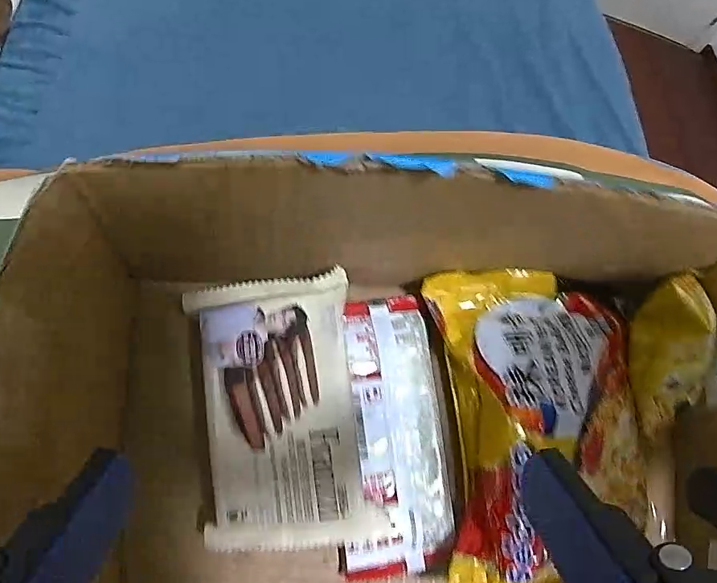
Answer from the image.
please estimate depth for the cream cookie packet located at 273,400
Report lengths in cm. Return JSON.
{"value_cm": 19.5}
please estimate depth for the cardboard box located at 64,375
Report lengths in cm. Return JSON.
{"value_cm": 15.7}
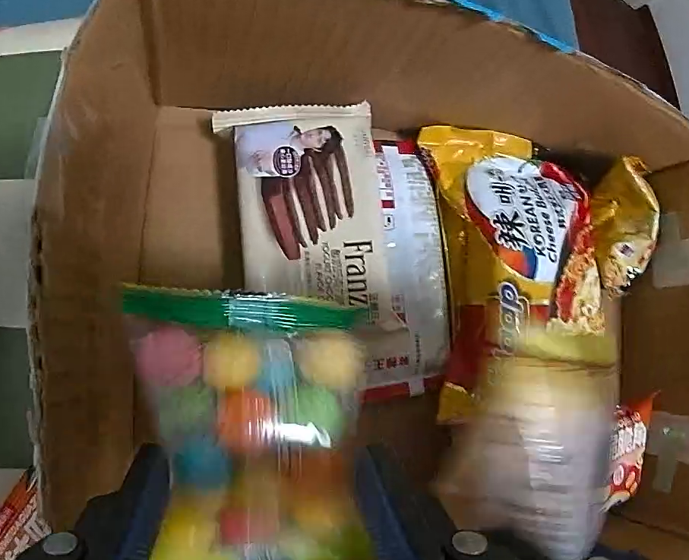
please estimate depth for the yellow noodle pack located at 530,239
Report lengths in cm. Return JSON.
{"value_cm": 22.5}
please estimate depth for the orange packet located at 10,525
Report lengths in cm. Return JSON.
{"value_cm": 15.8}
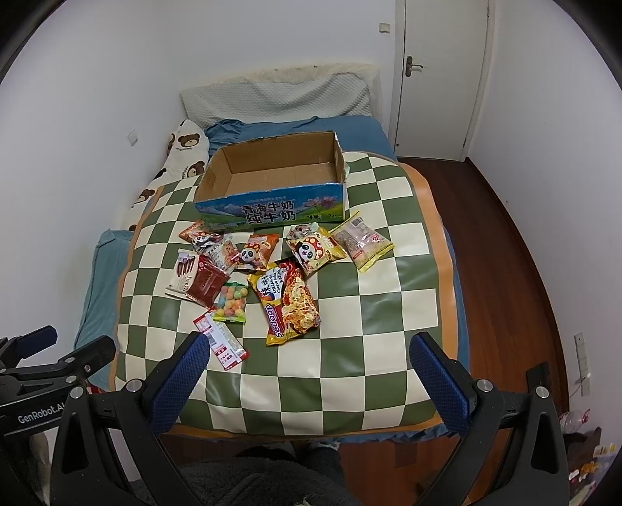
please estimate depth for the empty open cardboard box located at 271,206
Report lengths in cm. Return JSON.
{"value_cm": 51.4}
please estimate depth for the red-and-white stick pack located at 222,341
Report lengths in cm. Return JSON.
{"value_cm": 45.7}
